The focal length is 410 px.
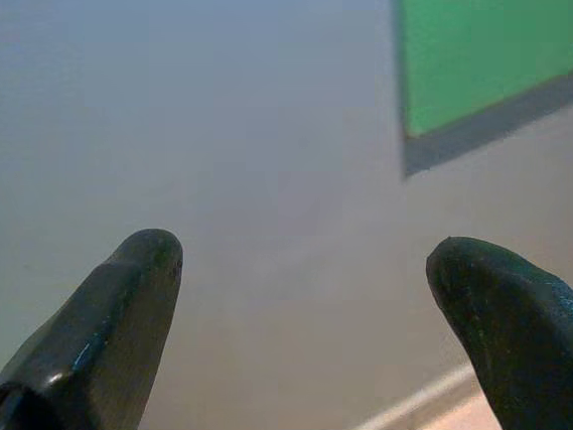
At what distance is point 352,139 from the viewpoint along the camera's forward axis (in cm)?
41.0

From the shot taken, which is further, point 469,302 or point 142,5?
point 142,5

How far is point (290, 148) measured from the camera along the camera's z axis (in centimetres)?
38.7

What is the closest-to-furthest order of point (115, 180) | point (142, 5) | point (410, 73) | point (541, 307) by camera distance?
point (541, 307), point (142, 5), point (115, 180), point (410, 73)

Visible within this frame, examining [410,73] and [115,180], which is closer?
[115,180]

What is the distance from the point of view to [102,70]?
292mm

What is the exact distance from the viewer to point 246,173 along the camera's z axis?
0.380m

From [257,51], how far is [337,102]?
92 mm

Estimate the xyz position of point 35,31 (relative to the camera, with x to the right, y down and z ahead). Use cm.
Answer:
(-16.4, -12.0, 26.5)

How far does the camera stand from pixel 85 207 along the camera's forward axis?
334 mm

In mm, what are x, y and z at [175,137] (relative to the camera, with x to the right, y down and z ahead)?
(-91, -64, 337)

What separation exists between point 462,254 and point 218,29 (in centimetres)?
28.1

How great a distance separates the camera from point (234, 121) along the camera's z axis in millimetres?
351

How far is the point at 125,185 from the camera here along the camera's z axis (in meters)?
0.339

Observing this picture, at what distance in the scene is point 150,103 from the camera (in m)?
0.316

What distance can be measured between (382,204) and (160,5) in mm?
303

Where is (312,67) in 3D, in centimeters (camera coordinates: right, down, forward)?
(2.3, -12.7, 35.7)

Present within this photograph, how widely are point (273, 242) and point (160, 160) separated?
0.149 meters

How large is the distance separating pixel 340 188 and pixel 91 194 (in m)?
0.240

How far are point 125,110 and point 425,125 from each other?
0.294 m

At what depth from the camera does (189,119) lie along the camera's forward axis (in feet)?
1.097

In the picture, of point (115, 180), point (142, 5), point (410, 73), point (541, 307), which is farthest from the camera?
point (410, 73)

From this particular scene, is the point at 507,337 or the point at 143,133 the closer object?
the point at 507,337
